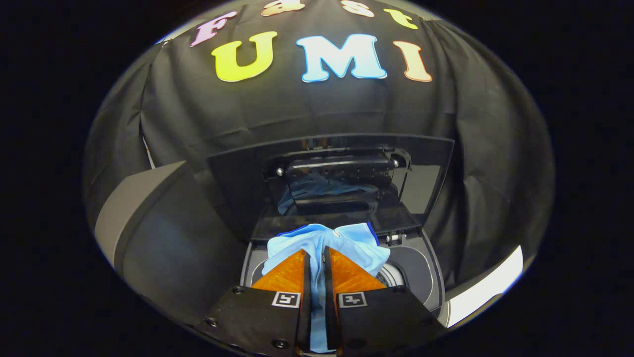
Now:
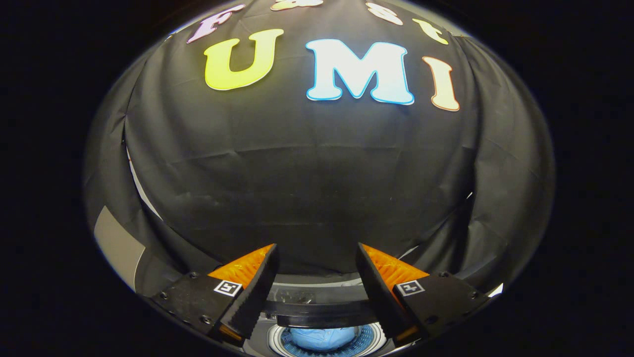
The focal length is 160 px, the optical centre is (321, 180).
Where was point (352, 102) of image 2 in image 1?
[338, 81]
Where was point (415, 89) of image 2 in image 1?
[388, 67]
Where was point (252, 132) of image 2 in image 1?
[261, 110]
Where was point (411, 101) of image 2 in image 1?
[384, 75]
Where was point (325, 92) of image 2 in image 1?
[316, 76]
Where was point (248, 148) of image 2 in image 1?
[258, 123]
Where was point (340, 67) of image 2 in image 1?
[325, 56]
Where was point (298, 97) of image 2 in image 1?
[296, 81]
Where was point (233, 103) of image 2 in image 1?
[243, 91]
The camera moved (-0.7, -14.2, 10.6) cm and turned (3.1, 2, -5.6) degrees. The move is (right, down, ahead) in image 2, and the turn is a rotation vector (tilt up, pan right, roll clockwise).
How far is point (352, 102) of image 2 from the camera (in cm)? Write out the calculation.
Match in image 1: (338, 81)
Lens distortion: too large to triangulate
Depth by eye ≈ 44.0 cm
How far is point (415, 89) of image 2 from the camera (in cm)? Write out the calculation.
Match in image 1: (388, 67)
Lens distortion: too large to triangulate
Depth by eye ≈ 39.5 cm
